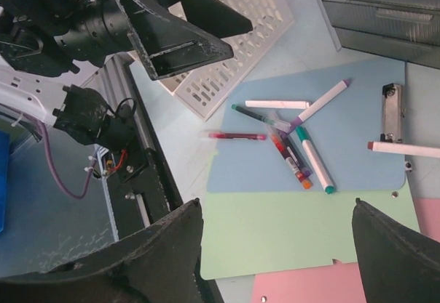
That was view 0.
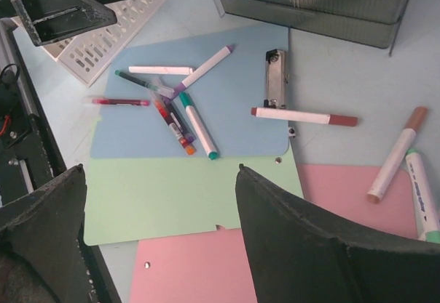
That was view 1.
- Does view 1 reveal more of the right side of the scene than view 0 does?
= yes
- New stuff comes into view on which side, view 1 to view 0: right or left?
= left
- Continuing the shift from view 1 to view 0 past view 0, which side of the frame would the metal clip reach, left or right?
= right
